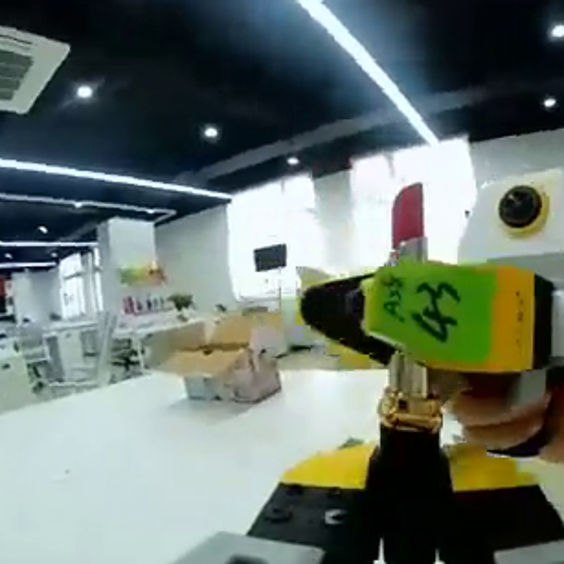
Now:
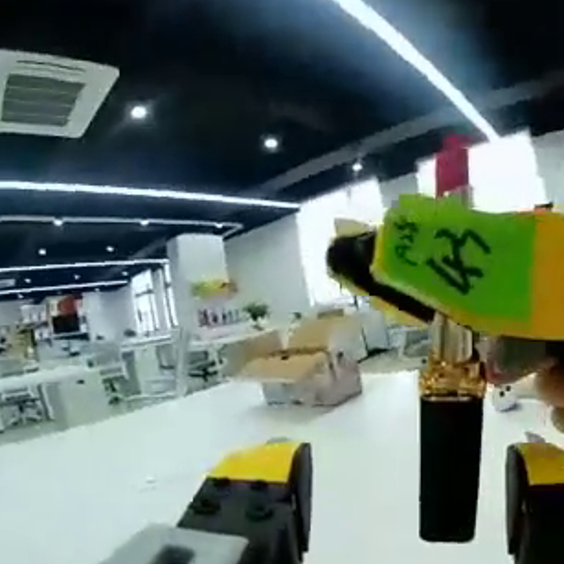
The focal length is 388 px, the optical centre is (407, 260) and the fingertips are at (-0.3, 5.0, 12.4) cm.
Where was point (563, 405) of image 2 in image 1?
[479, 423]
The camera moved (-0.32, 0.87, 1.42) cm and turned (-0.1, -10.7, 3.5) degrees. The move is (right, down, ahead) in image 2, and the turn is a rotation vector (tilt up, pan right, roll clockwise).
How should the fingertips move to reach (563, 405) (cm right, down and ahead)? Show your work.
Same point in image 1: (479, 423)
Lens distortion: too large to triangulate
Depth ~ 16.7 cm
Right of the camera ~ 7.5 cm
Down from the camera ~ 7.0 cm
Offset = (right, down, depth) - fingertips = (7.5, 7.0, 16.7) - (-0.3, 5.0, 12.4) = (7.8, 2.0, 4.3) cm
Between the fingers? no
